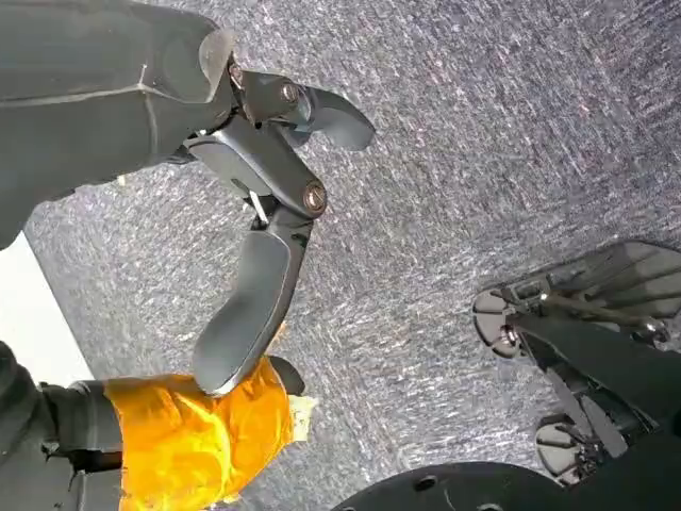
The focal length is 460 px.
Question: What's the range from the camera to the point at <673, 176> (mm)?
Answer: 383 mm.

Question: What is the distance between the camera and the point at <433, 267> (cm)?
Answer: 48.1 cm.

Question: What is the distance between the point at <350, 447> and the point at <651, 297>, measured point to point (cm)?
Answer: 34.7 cm.

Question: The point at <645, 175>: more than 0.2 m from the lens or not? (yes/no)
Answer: Yes.

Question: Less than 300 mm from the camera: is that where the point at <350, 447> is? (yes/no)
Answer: No.

